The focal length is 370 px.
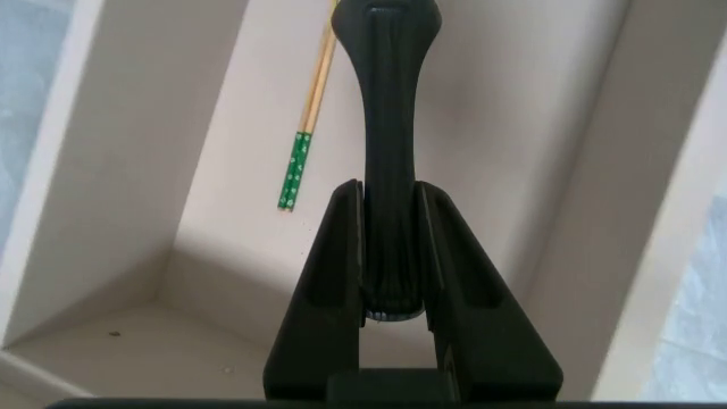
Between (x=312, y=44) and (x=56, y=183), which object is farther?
(x=312, y=44)

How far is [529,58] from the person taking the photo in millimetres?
323

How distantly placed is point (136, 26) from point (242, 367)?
0.891ft

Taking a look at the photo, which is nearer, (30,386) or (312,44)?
(30,386)

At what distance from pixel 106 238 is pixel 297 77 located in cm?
21.1

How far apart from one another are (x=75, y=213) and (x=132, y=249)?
0.07 meters

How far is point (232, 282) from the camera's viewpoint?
1.198 feet

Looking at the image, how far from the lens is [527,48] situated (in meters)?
0.32

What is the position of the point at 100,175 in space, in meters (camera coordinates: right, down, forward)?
(-0.187, -0.019, 0.266)

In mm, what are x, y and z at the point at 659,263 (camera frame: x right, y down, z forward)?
(146, 30, 182)

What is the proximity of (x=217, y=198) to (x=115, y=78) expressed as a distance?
14.2 centimetres

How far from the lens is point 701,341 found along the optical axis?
0.66 metres

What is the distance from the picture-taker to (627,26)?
298 millimetres

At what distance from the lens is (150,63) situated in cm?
27.5

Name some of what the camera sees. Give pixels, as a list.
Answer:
- black utensil (390, 102)

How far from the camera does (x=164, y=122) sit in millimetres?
308

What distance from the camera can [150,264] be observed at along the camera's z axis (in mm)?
348
